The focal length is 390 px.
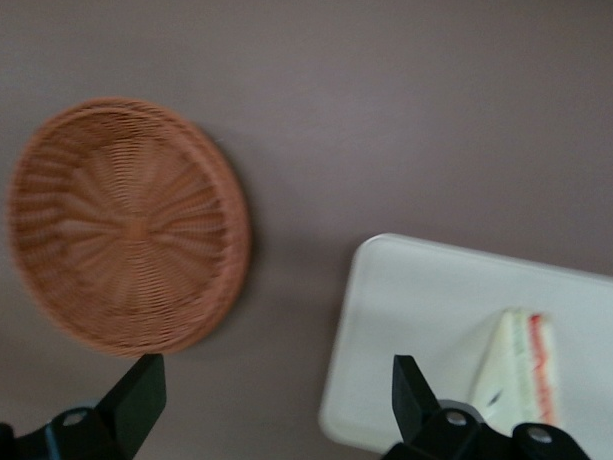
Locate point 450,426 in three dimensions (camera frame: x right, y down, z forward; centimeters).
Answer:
(3.7, 5.1, 9.9)

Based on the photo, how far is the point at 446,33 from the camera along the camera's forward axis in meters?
0.408

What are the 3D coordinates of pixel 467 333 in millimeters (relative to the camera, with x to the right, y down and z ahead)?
(188, 121, 447)

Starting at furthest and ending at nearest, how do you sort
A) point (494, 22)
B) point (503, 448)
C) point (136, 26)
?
point (136, 26) → point (494, 22) → point (503, 448)

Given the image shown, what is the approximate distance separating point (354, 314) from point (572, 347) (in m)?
0.249

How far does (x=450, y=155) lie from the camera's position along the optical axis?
42.4 centimetres

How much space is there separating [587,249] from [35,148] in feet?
2.029

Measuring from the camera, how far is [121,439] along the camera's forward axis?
11.4cm

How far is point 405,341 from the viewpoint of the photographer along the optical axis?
45.8 centimetres

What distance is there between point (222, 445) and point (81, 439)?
0.480 m

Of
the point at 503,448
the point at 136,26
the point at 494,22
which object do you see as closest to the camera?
the point at 503,448

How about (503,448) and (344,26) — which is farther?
(344,26)

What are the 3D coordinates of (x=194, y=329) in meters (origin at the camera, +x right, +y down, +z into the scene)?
(-0.125, 0.112, 0.433)

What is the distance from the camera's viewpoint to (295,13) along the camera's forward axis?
426 millimetres

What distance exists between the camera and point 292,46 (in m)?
0.431

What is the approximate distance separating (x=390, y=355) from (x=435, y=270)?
0.116 meters

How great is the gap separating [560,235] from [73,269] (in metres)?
0.579

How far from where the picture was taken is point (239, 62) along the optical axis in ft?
1.448

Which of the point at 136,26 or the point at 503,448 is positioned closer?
the point at 503,448

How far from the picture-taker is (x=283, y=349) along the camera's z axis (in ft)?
1.579

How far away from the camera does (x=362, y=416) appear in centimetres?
47.8

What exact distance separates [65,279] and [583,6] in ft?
2.135
